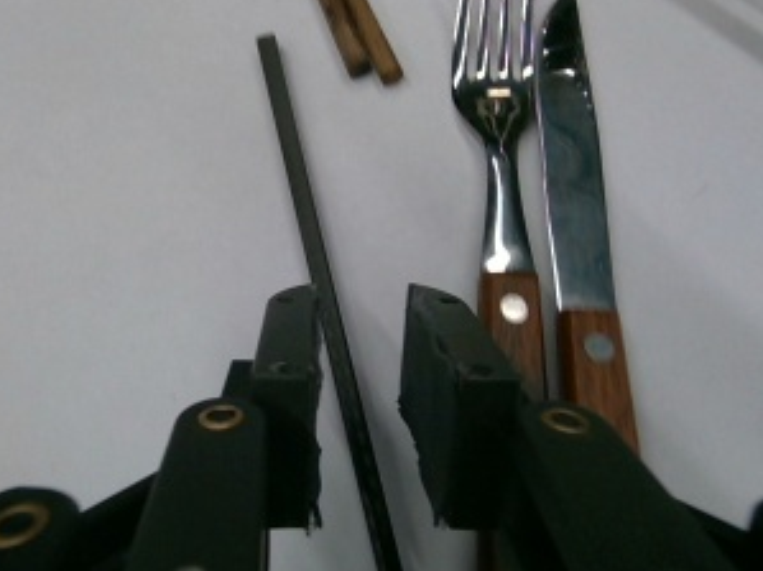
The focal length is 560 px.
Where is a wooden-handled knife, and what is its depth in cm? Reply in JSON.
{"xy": [572, 174], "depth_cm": 13.9}
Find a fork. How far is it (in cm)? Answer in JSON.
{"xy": [496, 136], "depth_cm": 14.9}
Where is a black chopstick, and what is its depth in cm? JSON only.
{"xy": [297, 174], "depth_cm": 15.2}
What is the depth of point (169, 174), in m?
0.159
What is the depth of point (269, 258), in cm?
14.5
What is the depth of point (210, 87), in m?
0.171
